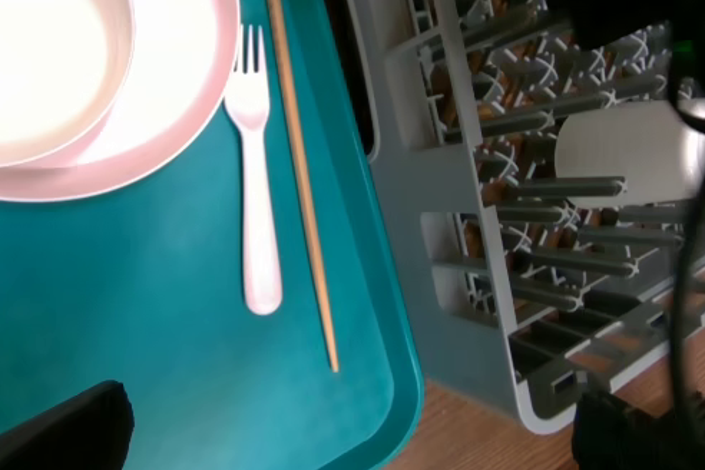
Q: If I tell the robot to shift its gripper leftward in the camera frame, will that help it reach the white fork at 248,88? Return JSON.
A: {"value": "yes"}
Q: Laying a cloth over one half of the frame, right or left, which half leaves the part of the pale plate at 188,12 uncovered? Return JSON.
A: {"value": "right"}
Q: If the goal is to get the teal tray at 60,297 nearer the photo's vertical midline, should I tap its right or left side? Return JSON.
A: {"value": "left"}
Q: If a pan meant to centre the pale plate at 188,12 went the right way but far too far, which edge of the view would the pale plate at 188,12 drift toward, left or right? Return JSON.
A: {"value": "right"}
